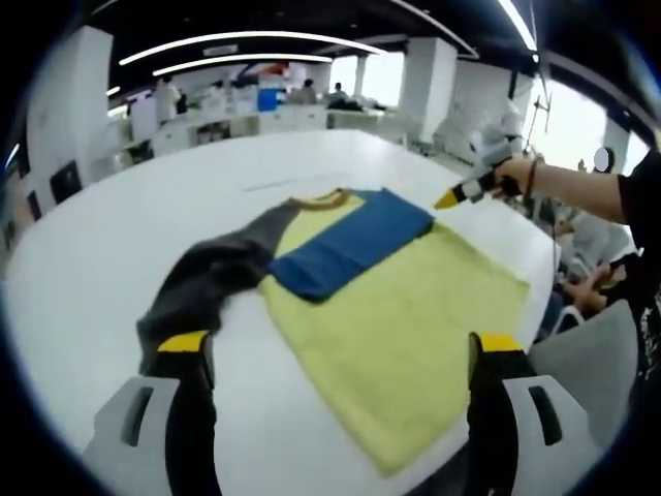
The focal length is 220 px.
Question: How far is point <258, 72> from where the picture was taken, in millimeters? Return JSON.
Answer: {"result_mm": 4633}

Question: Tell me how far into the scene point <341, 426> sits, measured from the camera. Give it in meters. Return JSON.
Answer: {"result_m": 0.141}

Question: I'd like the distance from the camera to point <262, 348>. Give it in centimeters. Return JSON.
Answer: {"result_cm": 19.5}

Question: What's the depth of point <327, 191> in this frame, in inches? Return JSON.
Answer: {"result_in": 18.8}

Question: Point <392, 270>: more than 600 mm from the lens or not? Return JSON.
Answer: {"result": false}

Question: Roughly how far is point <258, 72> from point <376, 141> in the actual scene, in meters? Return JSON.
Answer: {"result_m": 6.259}

